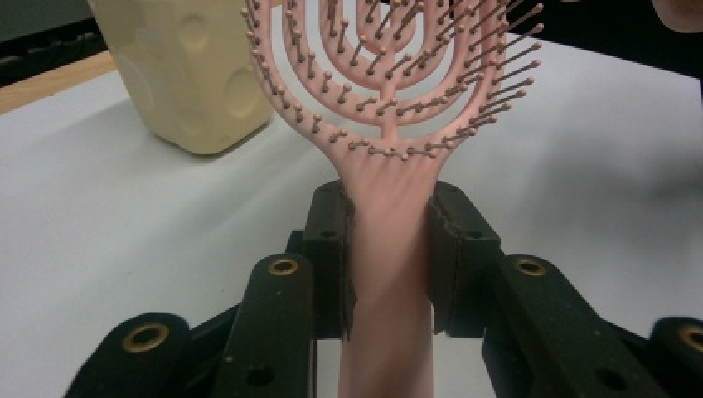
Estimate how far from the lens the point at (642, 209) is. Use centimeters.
It's roughly 24.3 cm from the lens.
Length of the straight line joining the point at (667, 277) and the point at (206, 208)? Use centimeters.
I'd say 27.8 cm.
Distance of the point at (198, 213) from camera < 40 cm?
yes
